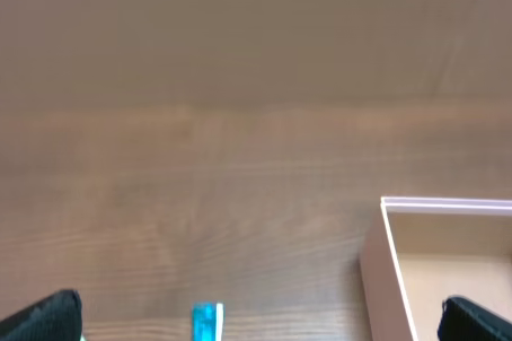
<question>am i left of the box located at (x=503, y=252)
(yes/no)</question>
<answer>yes</answer>
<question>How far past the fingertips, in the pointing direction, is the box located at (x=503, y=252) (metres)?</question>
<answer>0.276 metres</answer>
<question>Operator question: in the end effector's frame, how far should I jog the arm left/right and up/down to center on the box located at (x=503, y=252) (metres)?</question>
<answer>0.284 metres right, 0.194 metres down</answer>
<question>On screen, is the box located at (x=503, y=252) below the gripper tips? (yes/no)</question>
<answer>no</answer>
